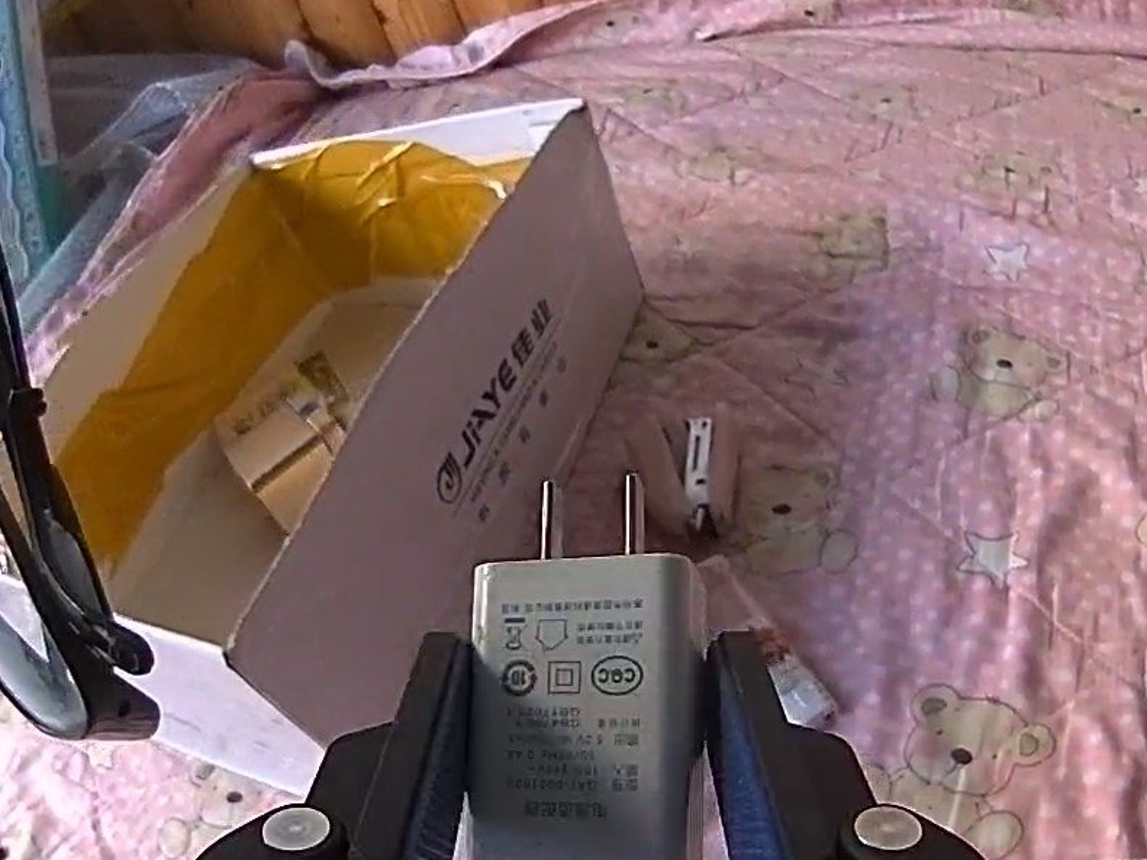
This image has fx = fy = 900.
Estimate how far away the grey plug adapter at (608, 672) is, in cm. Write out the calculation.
Actual span ≈ 2.9 cm
Opposite edges: (474, 670), (697, 674)
Span in the image = √((697 − 474)² + (674 − 670)²) = 223 px
Distance from the camera = focal length × actual span / span in the image = 900 × 2.9 / 223 = 11.7 cm
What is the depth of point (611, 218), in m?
0.43
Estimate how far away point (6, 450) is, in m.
0.15
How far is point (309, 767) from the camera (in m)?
0.28
